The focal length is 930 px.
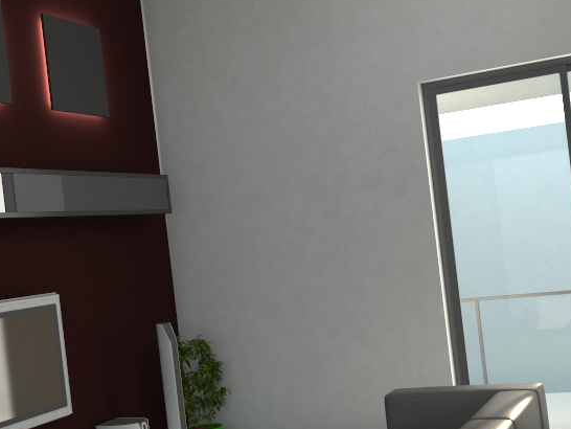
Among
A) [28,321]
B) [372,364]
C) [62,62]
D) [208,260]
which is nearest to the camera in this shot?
[28,321]

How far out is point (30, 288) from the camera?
19.8ft

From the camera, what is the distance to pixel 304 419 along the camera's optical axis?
7233 millimetres

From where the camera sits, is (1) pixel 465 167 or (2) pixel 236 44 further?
(2) pixel 236 44

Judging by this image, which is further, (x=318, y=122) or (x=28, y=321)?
(x=318, y=122)

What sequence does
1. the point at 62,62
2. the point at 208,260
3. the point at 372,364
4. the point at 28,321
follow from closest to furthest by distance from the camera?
the point at 28,321
the point at 62,62
the point at 372,364
the point at 208,260

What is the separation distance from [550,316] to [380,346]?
4.12 ft

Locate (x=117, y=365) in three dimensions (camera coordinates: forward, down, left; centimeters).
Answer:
(682, 112, 125)

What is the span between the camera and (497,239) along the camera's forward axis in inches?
265

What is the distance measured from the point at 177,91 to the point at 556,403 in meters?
3.81

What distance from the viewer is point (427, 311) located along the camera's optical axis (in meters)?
6.83

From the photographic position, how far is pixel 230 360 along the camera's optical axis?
7484 mm

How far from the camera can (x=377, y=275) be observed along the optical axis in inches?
275

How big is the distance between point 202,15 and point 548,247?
3269 millimetres

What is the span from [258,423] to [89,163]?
96.8 inches

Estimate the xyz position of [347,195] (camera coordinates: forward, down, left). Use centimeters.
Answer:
(706, -15, -47)

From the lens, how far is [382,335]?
6970 mm

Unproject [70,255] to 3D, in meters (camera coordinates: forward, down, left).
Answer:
(6.46, 0.29, 1.51)

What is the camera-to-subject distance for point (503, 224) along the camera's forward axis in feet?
22.0

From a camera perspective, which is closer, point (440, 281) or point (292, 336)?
point (440, 281)

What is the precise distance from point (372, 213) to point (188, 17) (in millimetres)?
2239

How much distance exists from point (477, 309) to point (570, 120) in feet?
4.86

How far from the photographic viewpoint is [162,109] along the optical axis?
303 inches
